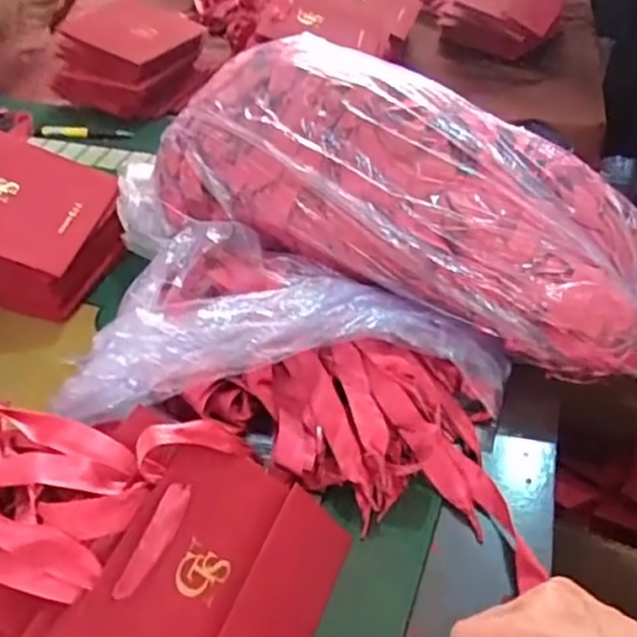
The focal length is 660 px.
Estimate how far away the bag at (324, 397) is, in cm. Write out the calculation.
Opposite edges: (61, 387), (546, 578)
Actual size ≈ 39.2 cm
Size in the image = √((546 − 61)² + (578 − 387)²) = 521 px
Distance = focal length × actual size ÷ size in the image = 660 × 39.2 ÷ 521 = 49.7 cm
